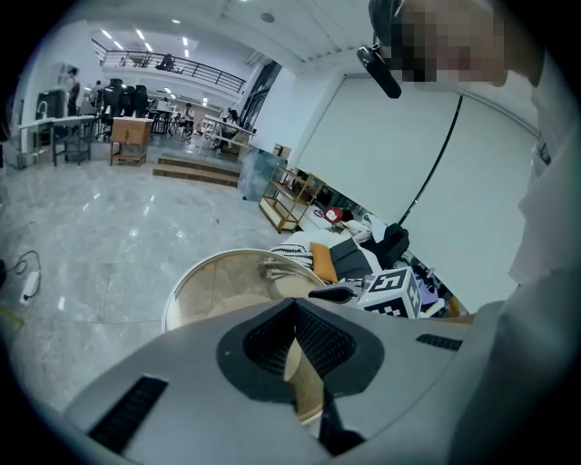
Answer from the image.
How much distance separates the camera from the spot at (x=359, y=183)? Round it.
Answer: 1.48 m
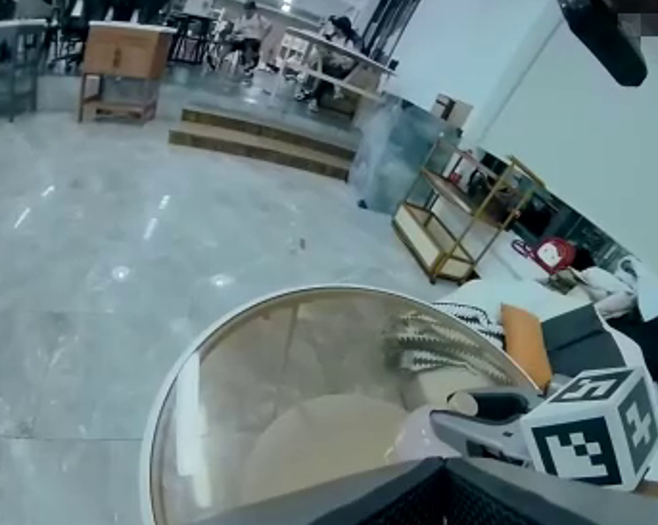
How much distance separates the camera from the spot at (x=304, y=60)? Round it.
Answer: 3.08 m
